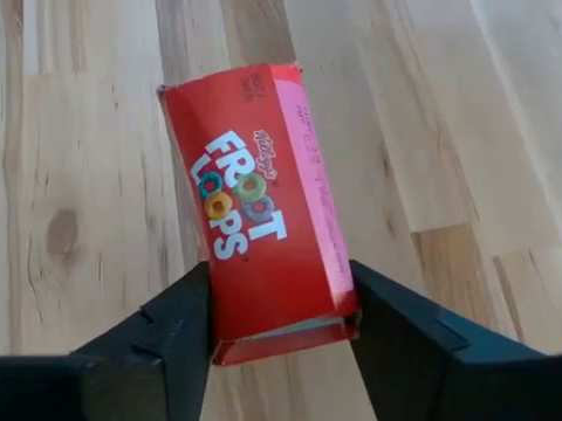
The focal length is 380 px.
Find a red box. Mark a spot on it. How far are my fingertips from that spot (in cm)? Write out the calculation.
Where the fingertips would meet: pixel (284, 276), depth ~ 10.9 cm
Red box: pixel (235, 111), depth ~ 9.3 cm
Forward = object depth - fingertip depth = 9.3 - 10.9 = -1.6 cm
Right of the fingertips ~ -1.3 cm
Down from the fingertips ~ -4.3 cm
Straight-line distance = sqrt(forward**2 + right**2 + down**2) = sqrt((-1.6)**2 + (-1.3)**2 + (-4.3)**2) = 4.8 cm
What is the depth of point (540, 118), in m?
0.248
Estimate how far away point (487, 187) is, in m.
0.232
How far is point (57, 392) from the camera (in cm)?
3.6
